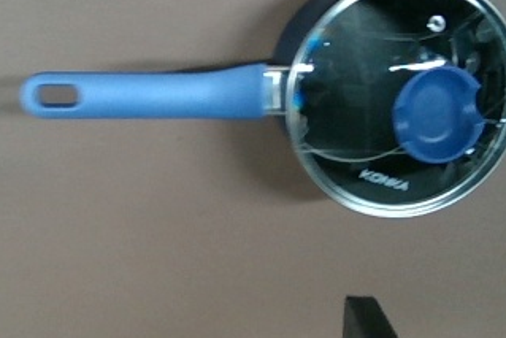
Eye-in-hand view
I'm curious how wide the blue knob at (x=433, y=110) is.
5.7 cm

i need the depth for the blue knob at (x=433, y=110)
38.2 cm

